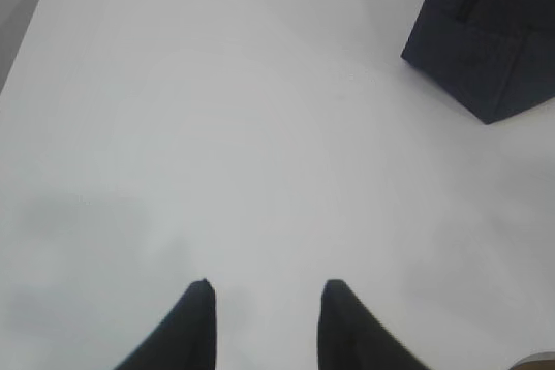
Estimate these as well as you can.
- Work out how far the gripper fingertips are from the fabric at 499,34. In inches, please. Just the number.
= 15.9
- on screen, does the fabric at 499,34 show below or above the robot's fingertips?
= above
